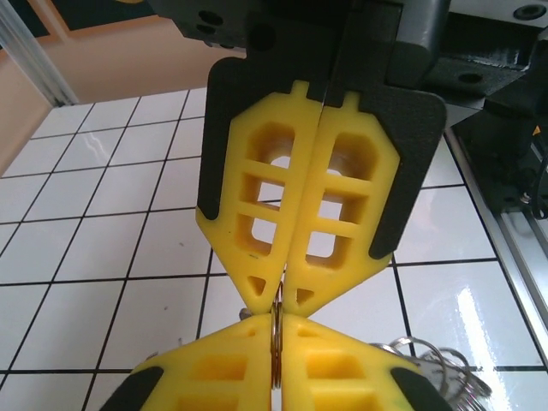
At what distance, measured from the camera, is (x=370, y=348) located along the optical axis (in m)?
0.071

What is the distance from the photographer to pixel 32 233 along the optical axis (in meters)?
0.468

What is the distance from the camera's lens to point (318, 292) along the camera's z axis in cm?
9.1

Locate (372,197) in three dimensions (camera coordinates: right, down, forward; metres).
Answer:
(0.024, -0.002, 0.082)

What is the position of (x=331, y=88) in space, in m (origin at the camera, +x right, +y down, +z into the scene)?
(0.013, -0.026, 0.075)

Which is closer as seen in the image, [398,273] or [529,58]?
[529,58]

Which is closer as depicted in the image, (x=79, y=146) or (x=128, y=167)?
(x=128, y=167)

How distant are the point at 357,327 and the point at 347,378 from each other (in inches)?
10.32

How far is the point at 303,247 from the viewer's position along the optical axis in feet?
0.288

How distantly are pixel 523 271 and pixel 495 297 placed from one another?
43 millimetres

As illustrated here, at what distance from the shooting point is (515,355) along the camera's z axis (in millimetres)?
279

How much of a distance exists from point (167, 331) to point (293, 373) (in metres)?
0.318

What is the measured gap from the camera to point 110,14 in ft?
2.032

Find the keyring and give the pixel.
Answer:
(276,329)

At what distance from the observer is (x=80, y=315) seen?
373 millimetres

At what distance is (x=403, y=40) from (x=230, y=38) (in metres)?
0.054

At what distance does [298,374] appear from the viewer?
62 mm
